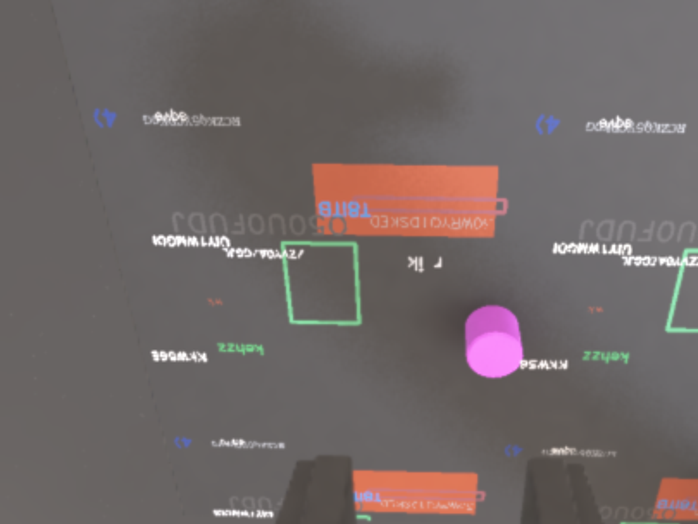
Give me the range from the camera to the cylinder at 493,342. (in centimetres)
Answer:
31.7 centimeters
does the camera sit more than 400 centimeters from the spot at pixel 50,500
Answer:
No
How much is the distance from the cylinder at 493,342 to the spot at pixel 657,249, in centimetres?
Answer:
9.4 centimeters
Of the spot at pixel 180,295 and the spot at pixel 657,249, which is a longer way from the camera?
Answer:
The spot at pixel 180,295
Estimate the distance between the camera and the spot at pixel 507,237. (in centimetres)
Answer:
31.8 centimeters
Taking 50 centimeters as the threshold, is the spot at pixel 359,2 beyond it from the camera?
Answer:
No
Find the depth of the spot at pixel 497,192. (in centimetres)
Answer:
30.7 centimeters
